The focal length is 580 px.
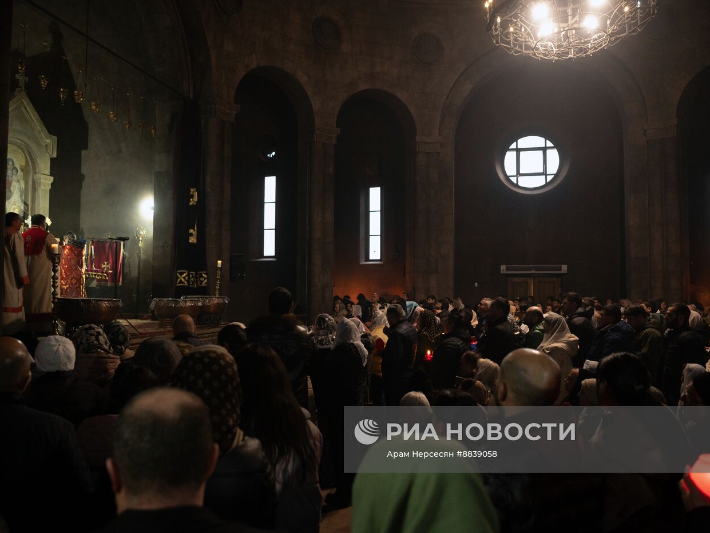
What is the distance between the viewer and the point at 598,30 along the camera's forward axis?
11.5 metres

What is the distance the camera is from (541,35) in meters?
11.0

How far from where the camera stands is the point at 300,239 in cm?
1708

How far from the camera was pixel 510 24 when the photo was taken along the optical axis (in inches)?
437

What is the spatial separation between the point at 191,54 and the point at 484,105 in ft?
33.7

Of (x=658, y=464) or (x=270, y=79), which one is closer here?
(x=658, y=464)

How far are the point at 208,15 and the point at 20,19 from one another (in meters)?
4.33

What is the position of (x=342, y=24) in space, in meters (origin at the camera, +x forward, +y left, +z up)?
(17.25, 0.36, 7.22)

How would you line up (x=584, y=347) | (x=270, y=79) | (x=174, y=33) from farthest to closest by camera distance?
(x=270, y=79), (x=174, y=33), (x=584, y=347)

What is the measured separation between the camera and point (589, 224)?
1903cm

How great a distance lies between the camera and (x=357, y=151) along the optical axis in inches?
762

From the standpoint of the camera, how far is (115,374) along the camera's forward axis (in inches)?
137

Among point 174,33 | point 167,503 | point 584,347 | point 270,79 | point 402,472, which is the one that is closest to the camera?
point 167,503

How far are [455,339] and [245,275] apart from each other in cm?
1222

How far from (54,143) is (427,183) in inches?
410

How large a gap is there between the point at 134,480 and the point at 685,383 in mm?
3724

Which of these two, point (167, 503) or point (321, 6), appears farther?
point (321, 6)

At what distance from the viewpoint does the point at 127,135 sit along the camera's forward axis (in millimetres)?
14431

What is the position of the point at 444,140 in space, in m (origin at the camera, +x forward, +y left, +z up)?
(17.99, -2.77, 3.91)

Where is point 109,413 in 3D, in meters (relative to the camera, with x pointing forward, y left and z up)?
(3.22, 1.38, -0.82)

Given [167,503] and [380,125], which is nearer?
[167,503]

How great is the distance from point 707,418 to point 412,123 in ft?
52.9

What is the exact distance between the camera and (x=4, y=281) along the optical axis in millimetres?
7251
